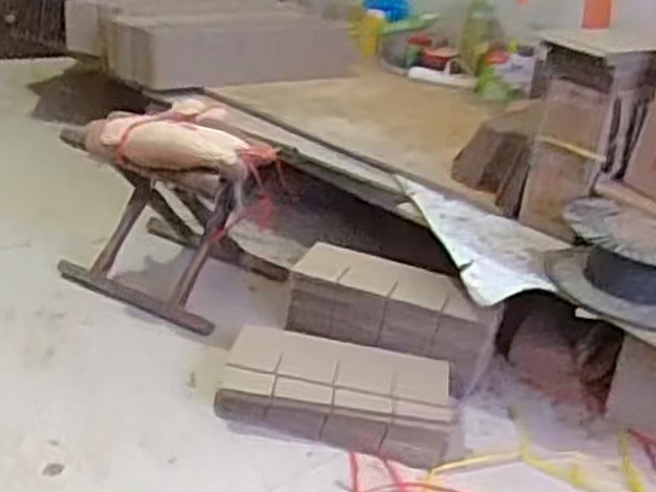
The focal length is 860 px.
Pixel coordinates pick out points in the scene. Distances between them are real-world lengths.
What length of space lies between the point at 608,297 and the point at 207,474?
0.621 meters

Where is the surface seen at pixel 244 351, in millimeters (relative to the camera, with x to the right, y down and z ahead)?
(-130, 163, 1326)

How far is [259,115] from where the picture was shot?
184.5cm

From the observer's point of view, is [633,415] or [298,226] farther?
[298,226]

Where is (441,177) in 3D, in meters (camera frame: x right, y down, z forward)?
(0.216, -0.131, 1.624)

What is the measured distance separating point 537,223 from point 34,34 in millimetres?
1387

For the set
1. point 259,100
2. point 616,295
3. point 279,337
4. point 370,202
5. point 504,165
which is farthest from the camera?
point 259,100

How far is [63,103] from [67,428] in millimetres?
1376

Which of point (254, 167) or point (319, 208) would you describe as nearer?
point (254, 167)

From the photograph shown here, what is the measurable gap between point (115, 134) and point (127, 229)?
13.07 inches

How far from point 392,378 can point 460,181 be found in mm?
459

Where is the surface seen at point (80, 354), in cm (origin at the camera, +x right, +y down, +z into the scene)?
(-39.8, 17.4, 137.8)

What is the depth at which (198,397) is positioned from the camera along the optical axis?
1316 mm

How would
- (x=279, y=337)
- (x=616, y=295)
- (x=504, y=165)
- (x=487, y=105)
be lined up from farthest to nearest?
(x=487, y=105)
(x=504, y=165)
(x=279, y=337)
(x=616, y=295)

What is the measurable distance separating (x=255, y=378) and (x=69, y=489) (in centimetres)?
30.8

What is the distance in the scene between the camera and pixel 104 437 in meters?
1.193

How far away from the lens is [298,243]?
175.8 cm

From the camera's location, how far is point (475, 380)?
4.653 ft

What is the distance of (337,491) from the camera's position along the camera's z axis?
3.883ft

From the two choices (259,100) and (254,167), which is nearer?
(254,167)

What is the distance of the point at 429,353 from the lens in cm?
139.6

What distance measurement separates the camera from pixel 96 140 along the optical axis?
4.800ft

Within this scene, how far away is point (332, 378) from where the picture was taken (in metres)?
1.302
